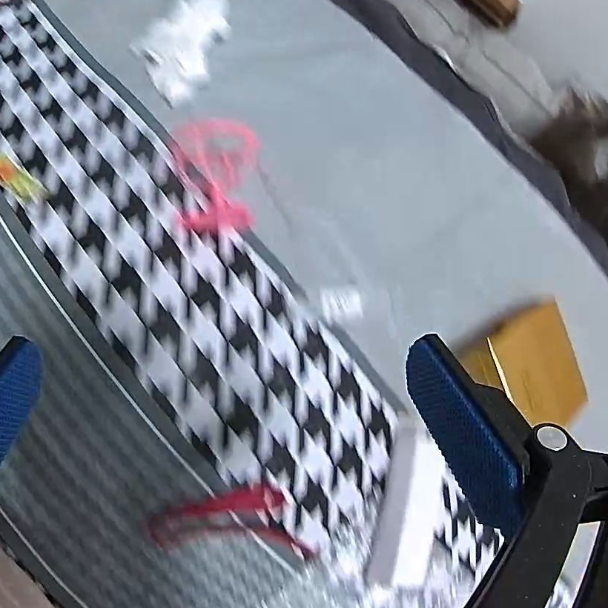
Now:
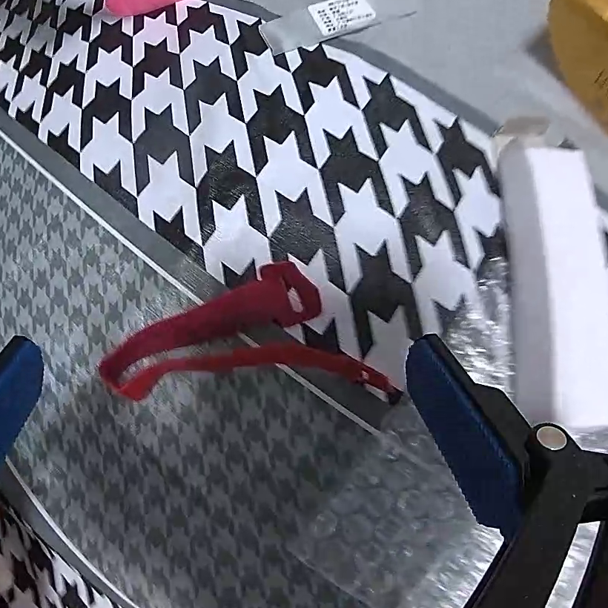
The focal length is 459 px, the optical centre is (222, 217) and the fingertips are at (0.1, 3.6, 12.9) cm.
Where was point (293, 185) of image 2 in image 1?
[281, 431]
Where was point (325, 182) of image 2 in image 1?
[297, 430]
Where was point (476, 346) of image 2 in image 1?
[355, 536]
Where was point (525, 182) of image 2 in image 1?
[408, 454]
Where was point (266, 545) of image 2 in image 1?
out of view
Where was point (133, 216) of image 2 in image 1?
[173, 426]
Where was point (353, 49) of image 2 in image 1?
[339, 336]
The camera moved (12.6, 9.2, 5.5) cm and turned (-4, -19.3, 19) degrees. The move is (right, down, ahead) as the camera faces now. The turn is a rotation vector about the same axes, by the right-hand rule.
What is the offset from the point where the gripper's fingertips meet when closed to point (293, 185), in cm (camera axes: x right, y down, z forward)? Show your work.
Same point in image 1: (281, 431)
Lens distortion: too large to triangulate
Estimated depth ≈ 17.4 cm
Right of the camera = (x - centre x) * depth / focal length = (293 - 222) * 17.4 / 459 = 2.7 cm
Down from the camera = (y - centre y) * depth / focal length = (185 - 217) * 17.4 / 459 = -1.2 cm
Offset = (right, down, depth) - fingertips = (2.7, -1.2, 17.4) - (0.1, 3.6, 12.9) = (2.6, -4.8, 4.5) cm
Would closing now pinch that exact spot? no
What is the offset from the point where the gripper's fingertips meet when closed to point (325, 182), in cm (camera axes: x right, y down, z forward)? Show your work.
Same point in image 1: (297, 430)
Lens distortion: too large to triangulate
Estimated depth ≈ 17.2 cm
Right of the camera = (x - centre x) * depth / focal length = (325 - 222) * 17.2 / 459 = 3.9 cm
Down from the camera = (y - centre y) * depth / focal length = (182 - 217) * 17.2 / 459 = -1.3 cm
Offset = (right, down, depth) - fingertips = (3.9, -1.3, 17.2) - (0.1, 3.6, 12.9) = (3.8, -4.9, 4.3) cm
Would closing now pinch that exact spot? no
